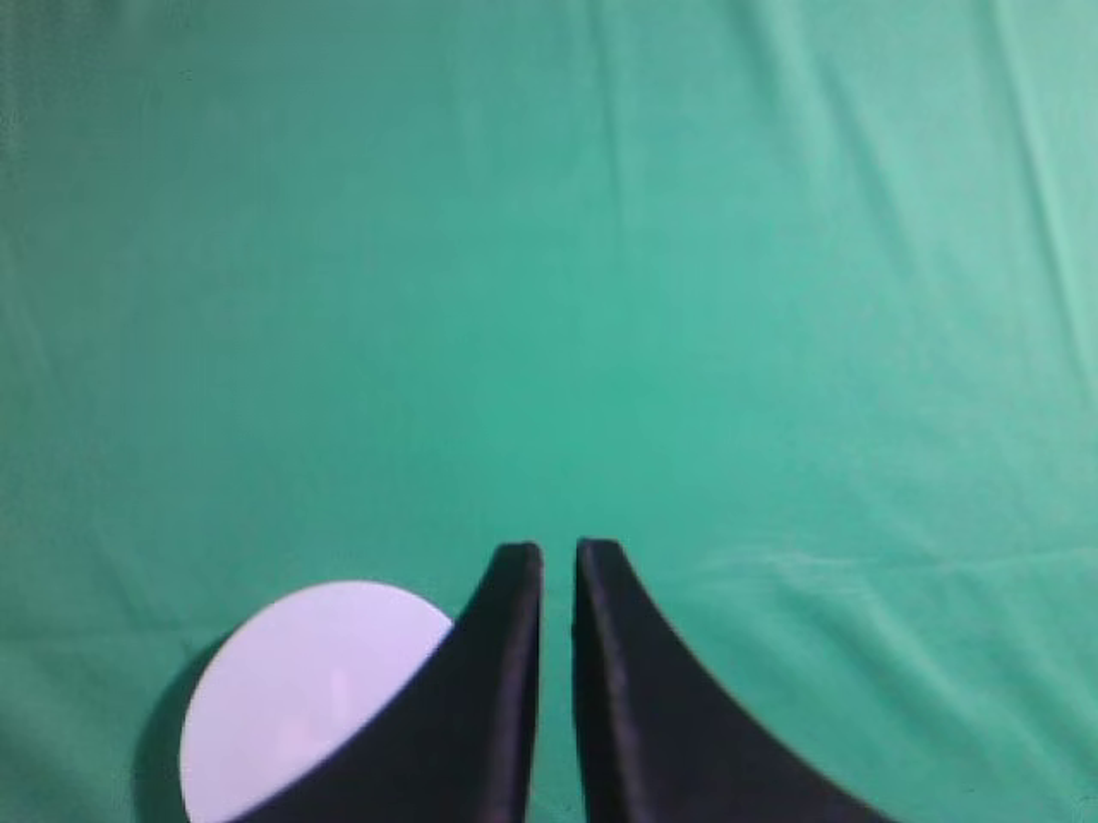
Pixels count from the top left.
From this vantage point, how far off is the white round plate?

334mm

